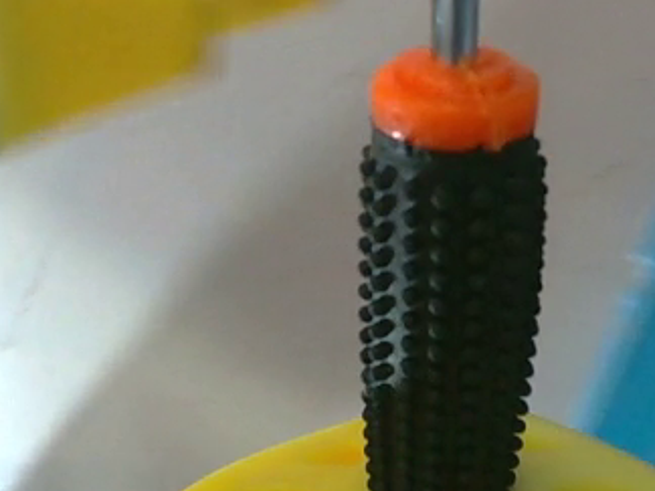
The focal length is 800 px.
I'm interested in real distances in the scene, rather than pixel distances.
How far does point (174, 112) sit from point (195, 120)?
2.5 cm

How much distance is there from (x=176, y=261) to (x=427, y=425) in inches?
18.37

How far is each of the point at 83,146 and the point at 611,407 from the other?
475 millimetres

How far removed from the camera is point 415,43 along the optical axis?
1.471ft

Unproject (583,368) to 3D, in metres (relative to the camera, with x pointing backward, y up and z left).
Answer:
(-0.340, -0.053, -0.111)

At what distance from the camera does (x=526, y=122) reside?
0.060 m

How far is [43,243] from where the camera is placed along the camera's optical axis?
2.039ft

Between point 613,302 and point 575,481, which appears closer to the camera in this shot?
point 575,481

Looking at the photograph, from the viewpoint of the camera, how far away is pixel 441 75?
0.196 ft

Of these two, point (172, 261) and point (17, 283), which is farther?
point (17, 283)

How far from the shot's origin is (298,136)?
48.6cm

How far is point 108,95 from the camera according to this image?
0.133m

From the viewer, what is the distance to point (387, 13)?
1.542 ft

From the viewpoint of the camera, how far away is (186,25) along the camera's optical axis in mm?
132

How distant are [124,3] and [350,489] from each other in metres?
0.087

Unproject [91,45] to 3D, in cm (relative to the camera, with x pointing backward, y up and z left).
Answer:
(-12.8, 3.2, 3.7)

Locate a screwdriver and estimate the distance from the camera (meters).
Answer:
[451, 291], 0.062 meters

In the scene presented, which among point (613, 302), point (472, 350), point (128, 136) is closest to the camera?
point (472, 350)
